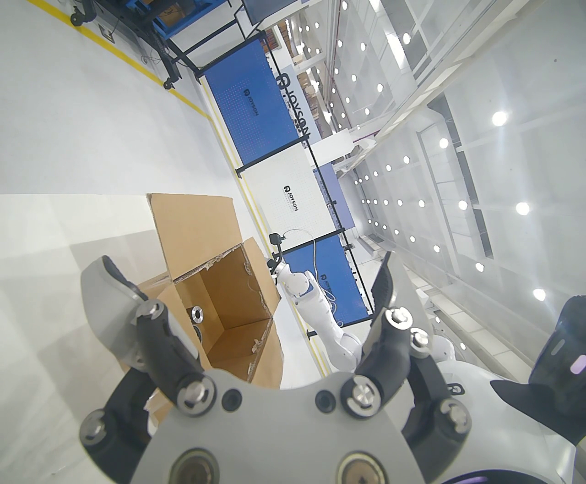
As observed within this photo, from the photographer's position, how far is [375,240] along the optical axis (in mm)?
7565

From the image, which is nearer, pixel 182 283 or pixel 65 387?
pixel 65 387

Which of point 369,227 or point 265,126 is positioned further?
point 369,227

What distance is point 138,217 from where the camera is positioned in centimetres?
48.3

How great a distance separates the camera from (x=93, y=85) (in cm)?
126.4

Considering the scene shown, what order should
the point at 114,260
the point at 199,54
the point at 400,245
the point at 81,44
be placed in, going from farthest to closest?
1. the point at 400,245
2. the point at 199,54
3. the point at 81,44
4. the point at 114,260

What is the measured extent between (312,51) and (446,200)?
5639 millimetres

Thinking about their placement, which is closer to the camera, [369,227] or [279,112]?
[279,112]

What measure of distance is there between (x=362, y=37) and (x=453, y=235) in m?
5.449

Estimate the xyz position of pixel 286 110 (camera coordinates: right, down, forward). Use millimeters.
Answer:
(81, -1809, 2884)

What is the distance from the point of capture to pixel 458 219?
518.7 centimetres

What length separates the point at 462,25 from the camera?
10.275 ft

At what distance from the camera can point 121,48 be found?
1639 mm

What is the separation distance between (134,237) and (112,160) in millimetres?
1139

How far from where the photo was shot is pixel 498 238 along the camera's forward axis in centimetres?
434.4

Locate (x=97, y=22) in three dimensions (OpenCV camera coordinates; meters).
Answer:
(-1.402, -1.711, 1.454)

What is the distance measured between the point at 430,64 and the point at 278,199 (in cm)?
425.3

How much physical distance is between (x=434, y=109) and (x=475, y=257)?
3.596m

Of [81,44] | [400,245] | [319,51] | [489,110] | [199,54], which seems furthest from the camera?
[400,245]

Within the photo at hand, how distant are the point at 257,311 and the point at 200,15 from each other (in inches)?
115.76

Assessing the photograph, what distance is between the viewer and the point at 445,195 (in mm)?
5257

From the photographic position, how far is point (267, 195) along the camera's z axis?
3178mm

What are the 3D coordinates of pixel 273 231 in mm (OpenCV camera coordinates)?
(-101, -219, 3308)
